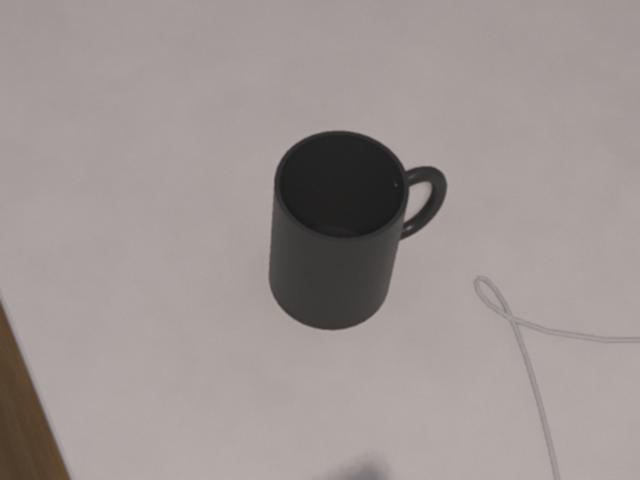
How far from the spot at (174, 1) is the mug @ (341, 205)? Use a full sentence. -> The spot at (174, 1) lies at a distance from the mug @ (341, 205) of about 232 millimetres.
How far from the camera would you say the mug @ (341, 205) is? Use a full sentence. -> The distance from the camera to the mug @ (341, 205) is 821 millimetres.
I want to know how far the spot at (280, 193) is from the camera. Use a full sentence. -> The camera depth at the spot at (280, 193) is 765 millimetres.
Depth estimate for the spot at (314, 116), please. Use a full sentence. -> The spot at (314, 116) lies at roughly 896 millimetres from the camera.
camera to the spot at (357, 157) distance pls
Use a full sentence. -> The estimated depth of the spot at (357, 157) from the camera is 775 millimetres.
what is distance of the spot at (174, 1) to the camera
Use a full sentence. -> The photo places the spot at (174, 1) at a depth of 945 millimetres.
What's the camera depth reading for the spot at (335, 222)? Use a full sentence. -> Looking through the camera, the spot at (335, 222) is about 839 millimetres away.
